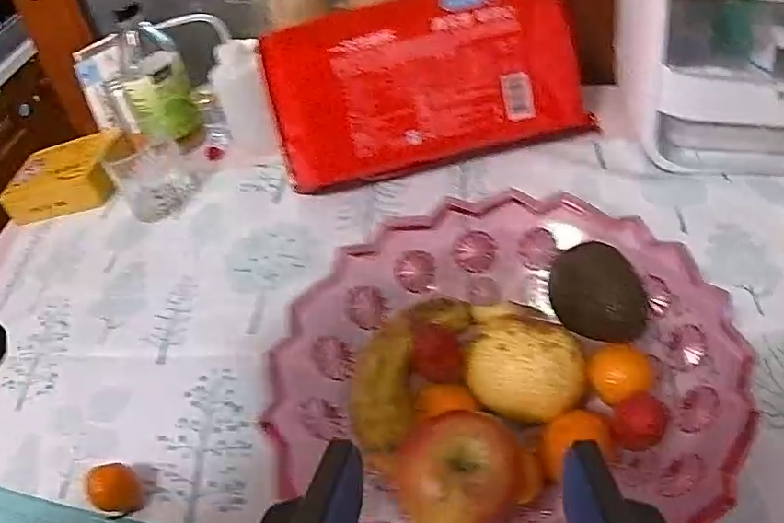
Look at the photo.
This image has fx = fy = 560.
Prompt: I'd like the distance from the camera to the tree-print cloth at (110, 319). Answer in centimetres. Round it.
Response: About 45 centimeters

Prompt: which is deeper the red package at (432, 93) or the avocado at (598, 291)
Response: The red package

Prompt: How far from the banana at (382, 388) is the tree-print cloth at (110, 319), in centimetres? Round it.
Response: About 31 centimeters

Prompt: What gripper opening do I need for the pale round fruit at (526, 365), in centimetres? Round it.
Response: About 7 centimeters

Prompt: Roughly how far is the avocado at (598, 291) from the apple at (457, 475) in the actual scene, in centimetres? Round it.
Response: About 13 centimeters

